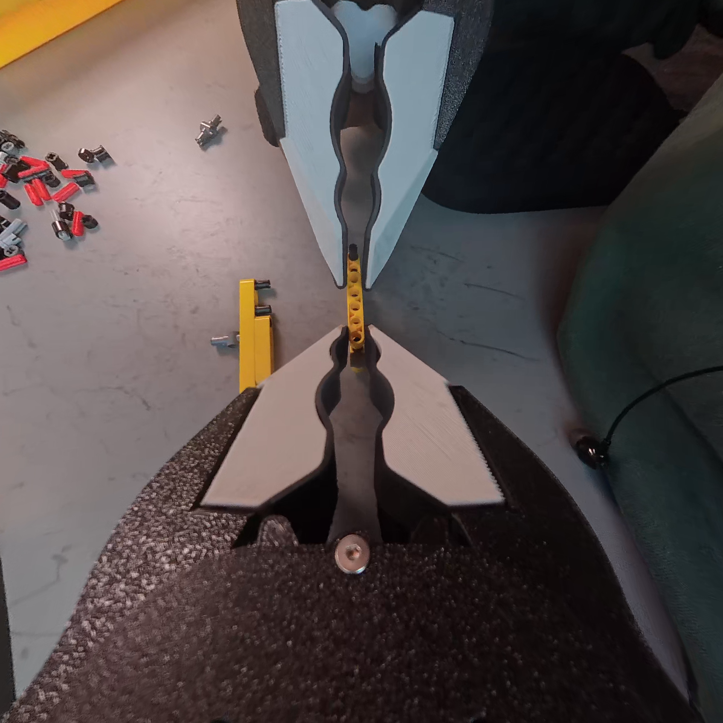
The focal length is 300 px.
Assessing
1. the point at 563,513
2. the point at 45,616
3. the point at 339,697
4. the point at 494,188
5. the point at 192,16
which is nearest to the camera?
the point at 339,697

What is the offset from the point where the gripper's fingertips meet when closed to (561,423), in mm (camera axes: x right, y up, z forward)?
(105, -47, 6)

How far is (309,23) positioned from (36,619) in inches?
10.31

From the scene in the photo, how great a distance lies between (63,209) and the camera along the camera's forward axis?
18.3 centimetres

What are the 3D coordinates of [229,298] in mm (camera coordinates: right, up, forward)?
(-77, 37, 176)

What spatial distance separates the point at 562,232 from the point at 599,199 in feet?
0.108

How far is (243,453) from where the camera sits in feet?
0.244

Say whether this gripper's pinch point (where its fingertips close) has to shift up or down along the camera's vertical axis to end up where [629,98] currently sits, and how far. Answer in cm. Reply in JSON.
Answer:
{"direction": "up", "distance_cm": 16.0}

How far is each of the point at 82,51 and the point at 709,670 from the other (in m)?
0.510

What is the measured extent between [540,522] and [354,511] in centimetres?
10.0

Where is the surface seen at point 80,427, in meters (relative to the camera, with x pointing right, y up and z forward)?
(-0.141, -0.033, 0.153)

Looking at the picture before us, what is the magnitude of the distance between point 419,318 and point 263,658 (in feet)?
0.512

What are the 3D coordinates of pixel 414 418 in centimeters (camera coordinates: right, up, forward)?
(1.5, -1.6, 8.6)

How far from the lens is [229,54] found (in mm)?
235

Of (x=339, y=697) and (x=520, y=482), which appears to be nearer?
(x=339, y=697)

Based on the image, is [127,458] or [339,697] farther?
[127,458]

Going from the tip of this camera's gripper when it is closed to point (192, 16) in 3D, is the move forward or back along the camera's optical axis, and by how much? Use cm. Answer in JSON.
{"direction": "forward", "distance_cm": 9.5}

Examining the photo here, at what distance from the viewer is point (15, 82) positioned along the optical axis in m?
0.221

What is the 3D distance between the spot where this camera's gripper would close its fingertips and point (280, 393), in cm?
6.8

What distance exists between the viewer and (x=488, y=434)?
0.264ft

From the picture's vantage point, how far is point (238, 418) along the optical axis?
8.4 cm

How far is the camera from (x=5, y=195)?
18.3 cm

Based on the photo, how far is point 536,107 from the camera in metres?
0.197

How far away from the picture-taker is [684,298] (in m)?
0.109

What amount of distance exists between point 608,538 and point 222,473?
0.175 metres

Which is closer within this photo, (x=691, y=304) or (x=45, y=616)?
(x=691, y=304)

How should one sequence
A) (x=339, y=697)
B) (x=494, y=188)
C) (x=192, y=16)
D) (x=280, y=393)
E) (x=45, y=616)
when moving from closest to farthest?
(x=339, y=697) → (x=280, y=393) → (x=45, y=616) → (x=494, y=188) → (x=192, y=16)
